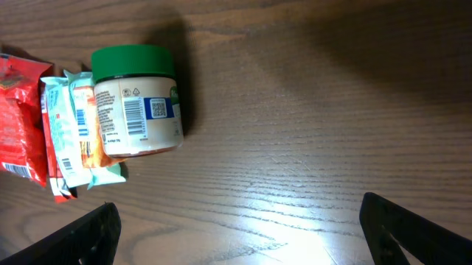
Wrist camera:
In the plane normal to the approach direction, the tool must move to align with the jar by 7 centimetres left and 2 centimetres up.
The fingertips would draw level with the jar after a forward move of 10 centimetres.
To line the gripper up with the red snack packet @ (23, 161), it needs to move 26 centimetres left.
